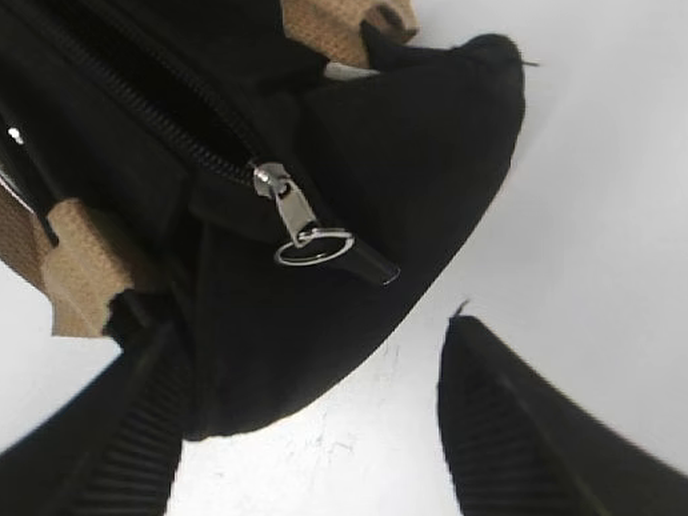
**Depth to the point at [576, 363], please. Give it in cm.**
30.9

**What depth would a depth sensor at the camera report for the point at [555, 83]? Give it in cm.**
31.1

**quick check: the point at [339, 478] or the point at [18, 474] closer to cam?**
point at [18, 474]

